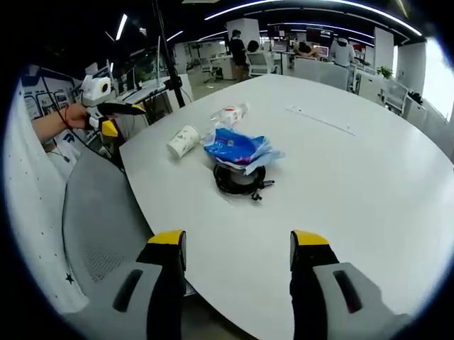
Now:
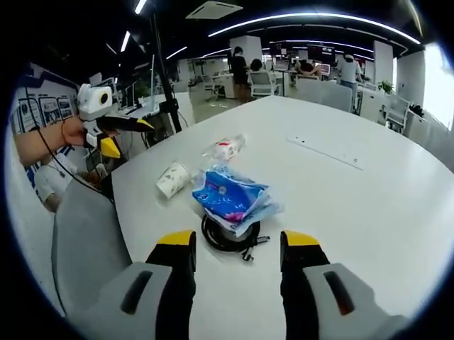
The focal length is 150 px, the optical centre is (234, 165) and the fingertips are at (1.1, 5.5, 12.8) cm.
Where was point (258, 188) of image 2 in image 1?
[262, 136]
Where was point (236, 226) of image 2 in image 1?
[245, 166]
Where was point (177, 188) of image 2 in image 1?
[188, 147]
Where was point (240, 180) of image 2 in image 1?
[245, 134]
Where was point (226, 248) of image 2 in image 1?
[235, 191]
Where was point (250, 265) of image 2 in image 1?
[259, 206]
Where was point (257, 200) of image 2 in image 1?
[262, 146]
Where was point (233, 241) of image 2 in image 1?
[242, 185]
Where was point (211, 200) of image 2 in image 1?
[221, 151]
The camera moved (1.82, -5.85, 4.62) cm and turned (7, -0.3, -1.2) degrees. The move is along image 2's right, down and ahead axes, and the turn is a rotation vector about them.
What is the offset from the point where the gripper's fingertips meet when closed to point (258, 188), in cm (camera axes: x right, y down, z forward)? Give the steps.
Same point in image 1: (262, 136)
Lens distortion: small
Without the rotation = (262, 136) rotated by (-7, 0.3, 1.2) degrees = (263, 155)
Shift in y = 155 - 188 = -33 px
Pixels from centre = 155 - 165 = -10 px
Depth = (focal length × move down - pixels from centre × move ahead) / shift = (150 × (-5.85) - (-10) × 4.62) / (-33) = (-877.5 - (-46.2)) / (-33) = -831.3 / (-33) = 25.2 cm
Right of the camera = (x - centre x) × depth / focal length = (258 - 234) × 25.2 / 150 = 4.0 cm
Down from the camera = (y - centre y) × depth / focal length = (188 - 165) × 25.2 / 150 = 3.9 cm
From the fingertips = (right, down, depth) - fingertips = (4.0, 3.9, 25.2) - (1.1, 5.5, 12.8) = (2.9, -1.6, 12.4) cm
Would the fingertips close on that exact spot? no
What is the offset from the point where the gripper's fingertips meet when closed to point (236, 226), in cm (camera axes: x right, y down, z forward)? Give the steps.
Same point in image 1: (245, 166)
Lens distortion: too large to triangulate
Depth by eye ≈ 21.5 cm
Right of the camera ≈ 0.3 cm
Down from the camera ≈ 9.3 cm
From the fingertips = (right, down, depth) - fingertips = (0.3, 9.3, 21.5) - (1.1, 5.5, 12.8) = (-0.8, 3.8, 8.7) cm
Would the fingertips close on that exact spot? no
